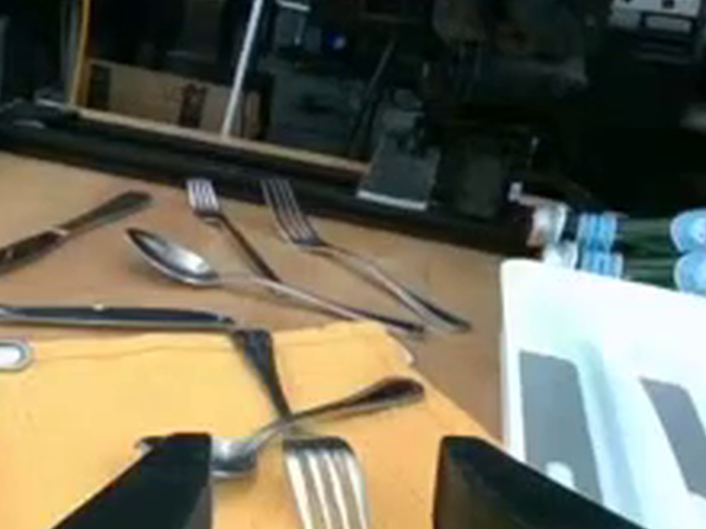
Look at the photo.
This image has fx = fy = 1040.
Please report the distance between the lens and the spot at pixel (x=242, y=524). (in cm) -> 37.3 cm.
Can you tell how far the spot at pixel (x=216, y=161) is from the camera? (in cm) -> Close to 78.6 cm.
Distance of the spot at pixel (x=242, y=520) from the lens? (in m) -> Looks like 0.376 m.
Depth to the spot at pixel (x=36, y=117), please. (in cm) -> Roughly 81.1 cm.
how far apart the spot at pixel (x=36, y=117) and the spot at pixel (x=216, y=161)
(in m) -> approx 0.156 m
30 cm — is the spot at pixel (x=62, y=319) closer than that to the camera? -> No
